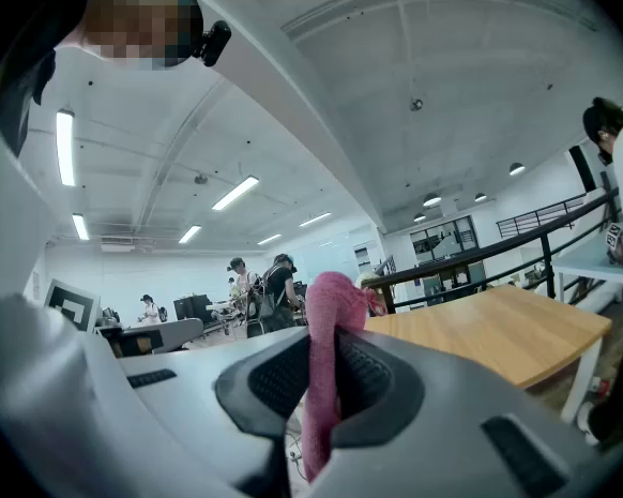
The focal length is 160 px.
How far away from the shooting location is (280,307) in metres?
1.46

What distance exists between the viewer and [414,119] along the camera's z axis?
212.3 centimetres

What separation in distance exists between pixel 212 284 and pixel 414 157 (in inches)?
279.44

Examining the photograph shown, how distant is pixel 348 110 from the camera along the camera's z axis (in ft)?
6.59

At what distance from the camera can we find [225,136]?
7.387 ft

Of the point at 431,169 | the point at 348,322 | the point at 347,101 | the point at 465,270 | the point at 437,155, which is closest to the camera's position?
the point at 348,322

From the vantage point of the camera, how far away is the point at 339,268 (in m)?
5.52

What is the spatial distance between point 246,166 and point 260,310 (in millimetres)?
3015

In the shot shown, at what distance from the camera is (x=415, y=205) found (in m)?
5.22

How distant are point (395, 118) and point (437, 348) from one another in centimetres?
331.7

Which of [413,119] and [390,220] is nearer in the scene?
[413,119]

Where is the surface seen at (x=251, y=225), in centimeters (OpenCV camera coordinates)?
(-223.2, -86.2, 575.3)

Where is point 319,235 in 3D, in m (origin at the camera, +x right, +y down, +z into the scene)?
(0.299, -0.524, 6.006)

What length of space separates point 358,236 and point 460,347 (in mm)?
5327

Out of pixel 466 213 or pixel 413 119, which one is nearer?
pixel 413 119

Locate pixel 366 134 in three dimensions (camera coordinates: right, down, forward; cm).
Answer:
(99.4, -213.7, 251.3)

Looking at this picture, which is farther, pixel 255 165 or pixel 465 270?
pixel 465 270

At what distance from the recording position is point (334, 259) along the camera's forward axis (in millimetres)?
5635

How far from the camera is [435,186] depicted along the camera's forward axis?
446.0 cm

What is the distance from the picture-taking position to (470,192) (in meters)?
4.17

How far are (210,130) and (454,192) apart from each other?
7384 mm

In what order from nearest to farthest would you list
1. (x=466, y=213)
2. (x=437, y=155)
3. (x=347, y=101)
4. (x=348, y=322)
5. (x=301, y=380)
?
(x=301, y=380), (x=348, y=322), (x=347, y=101), (x=437, y=155), (x=466, y=213)

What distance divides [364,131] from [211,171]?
123.20 inches
